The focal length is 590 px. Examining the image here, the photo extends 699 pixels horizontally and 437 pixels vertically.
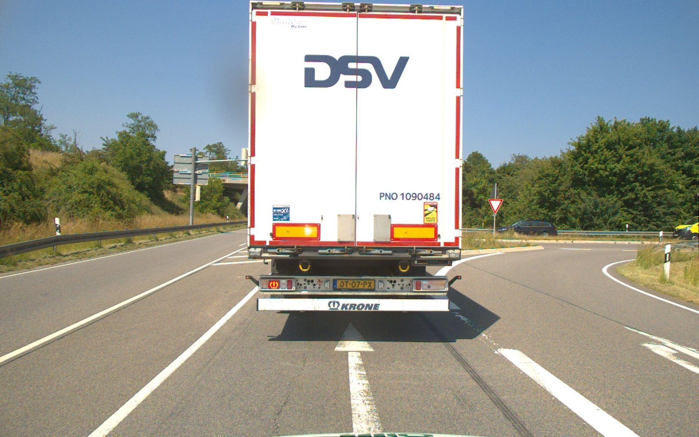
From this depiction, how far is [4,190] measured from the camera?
2680 cm

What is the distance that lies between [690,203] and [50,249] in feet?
165

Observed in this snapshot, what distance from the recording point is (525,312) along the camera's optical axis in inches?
382

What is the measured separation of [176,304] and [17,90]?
82.0 metres

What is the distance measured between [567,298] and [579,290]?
5.47ft

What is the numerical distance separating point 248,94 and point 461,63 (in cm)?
254

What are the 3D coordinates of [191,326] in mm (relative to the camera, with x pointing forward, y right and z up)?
(8198, -2280, -1479)

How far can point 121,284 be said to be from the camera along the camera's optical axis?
506 inches

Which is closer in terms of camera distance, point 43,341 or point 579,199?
point 43,341

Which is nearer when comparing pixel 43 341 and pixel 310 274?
pixel 43 341

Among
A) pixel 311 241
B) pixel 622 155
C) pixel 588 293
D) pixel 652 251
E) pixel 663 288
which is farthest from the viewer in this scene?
pixel 622 155

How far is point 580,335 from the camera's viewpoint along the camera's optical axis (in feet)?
25.9

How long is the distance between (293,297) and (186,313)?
1.72 m

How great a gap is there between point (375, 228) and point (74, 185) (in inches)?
1243

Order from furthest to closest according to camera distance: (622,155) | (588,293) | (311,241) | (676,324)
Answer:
(622,155) → (588,293) → (676,324) → (311,241)

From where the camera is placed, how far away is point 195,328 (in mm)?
7945

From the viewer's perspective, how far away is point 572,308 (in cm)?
1029

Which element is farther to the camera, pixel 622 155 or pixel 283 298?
pixel 622 155

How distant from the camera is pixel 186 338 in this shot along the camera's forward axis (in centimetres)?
732

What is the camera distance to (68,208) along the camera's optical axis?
3291 cm

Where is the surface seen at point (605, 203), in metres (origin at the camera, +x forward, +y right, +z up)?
(50.96, 21.66, 0.93)

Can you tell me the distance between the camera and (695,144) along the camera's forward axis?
52.9 m

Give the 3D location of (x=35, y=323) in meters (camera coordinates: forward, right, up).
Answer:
(8.15, -4.43, -1.44)
